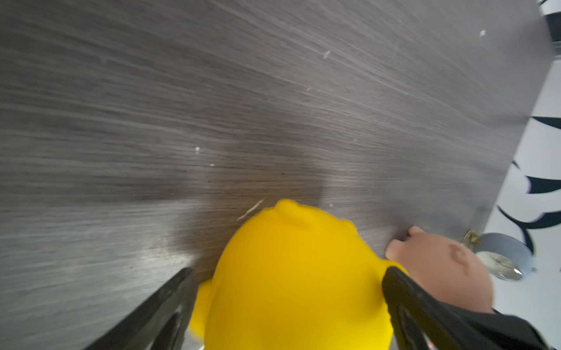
I want to know how far the surface at (84,267) is from the camera. In millimetres, please.
Answer:
106 mm
Measure how far the surface at (352,59) and the surface at (486,263) are from each other. In millimetres, please.
Answer:
552 mm
What's the distance from my viewpoint to the surface at (55,176)? In millimetres, please.
Answer:
92 mm
